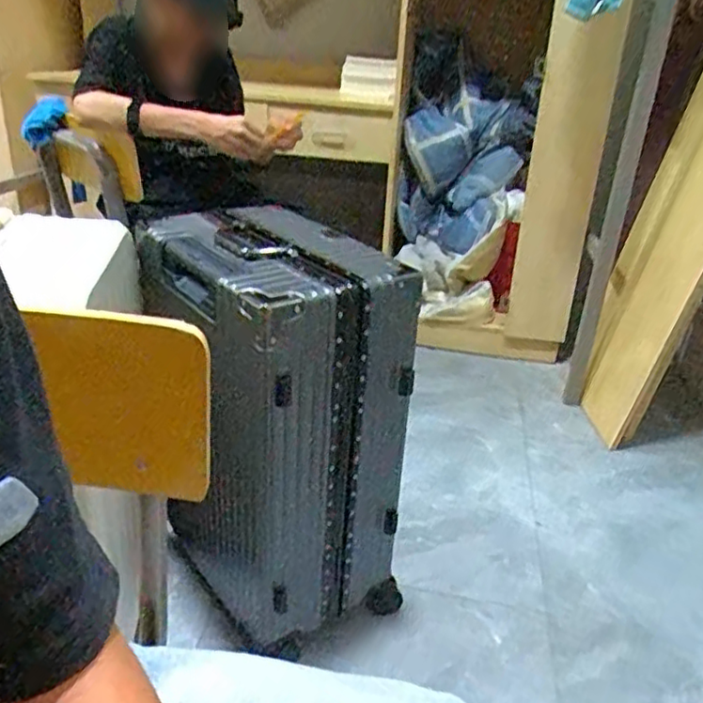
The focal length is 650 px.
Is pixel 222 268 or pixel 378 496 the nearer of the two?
pixel 222 268

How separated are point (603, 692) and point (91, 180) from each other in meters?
1.334

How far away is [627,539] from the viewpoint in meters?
1.349

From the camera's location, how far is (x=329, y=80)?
6.825 feet

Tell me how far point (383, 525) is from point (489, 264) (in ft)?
3.862

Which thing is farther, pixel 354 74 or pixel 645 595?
pixel 354 74

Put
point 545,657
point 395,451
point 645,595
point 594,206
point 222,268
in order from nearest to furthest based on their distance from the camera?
1. point 222,268
2. point 395,451
3. point 545,657
4. point 645,595
5. point 594,206

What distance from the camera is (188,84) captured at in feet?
4.273

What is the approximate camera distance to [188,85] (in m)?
1.303

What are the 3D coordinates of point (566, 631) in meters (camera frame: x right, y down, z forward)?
(0.377, 0.491, 1.140)

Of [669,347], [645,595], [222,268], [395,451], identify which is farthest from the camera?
[669,347]

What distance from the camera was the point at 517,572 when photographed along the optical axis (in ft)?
4.103

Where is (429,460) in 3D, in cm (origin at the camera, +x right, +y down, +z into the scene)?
(17.7, 25.0, 148.4)

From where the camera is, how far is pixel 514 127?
1.761 metres

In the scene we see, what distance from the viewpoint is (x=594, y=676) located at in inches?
42.33

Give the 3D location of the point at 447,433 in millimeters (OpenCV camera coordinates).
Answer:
(236, 201, 1587)

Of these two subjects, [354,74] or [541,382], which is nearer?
[541,382]

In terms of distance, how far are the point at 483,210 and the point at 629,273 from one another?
436 millimetres

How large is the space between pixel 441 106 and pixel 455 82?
12.2 cm

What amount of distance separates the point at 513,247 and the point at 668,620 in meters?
1.112

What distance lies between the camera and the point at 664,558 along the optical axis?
131.3 centimetres

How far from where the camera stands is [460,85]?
1.920 m

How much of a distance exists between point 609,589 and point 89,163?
1320 mm
